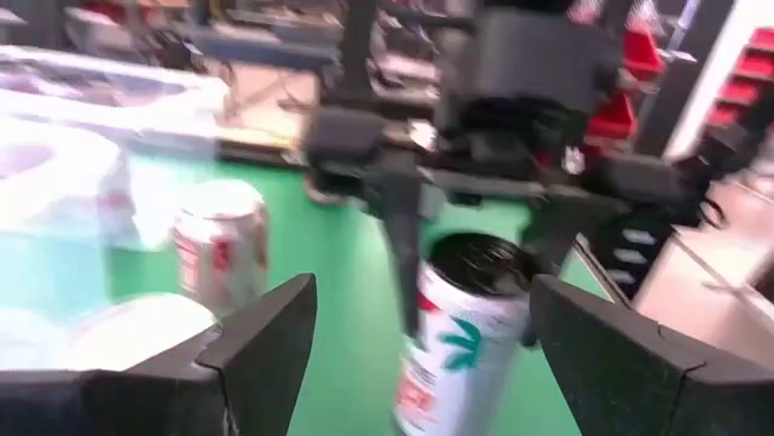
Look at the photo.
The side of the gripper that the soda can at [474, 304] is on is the right.
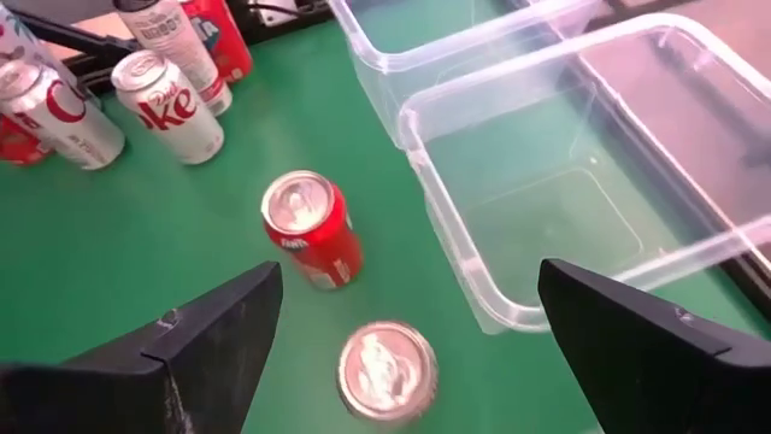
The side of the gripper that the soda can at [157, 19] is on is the left.
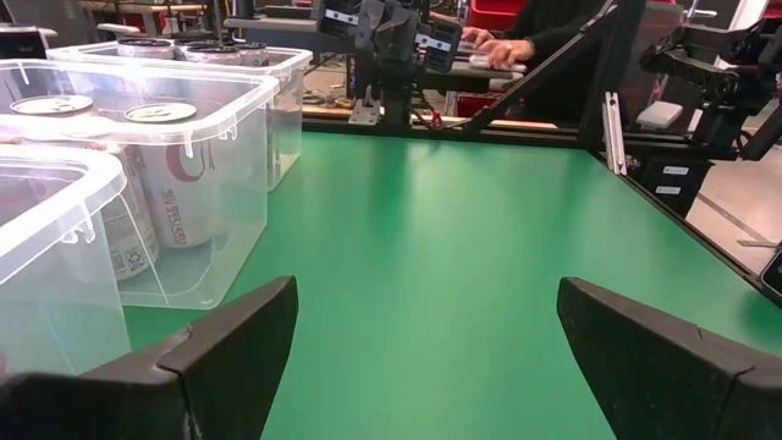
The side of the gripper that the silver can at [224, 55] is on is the left.
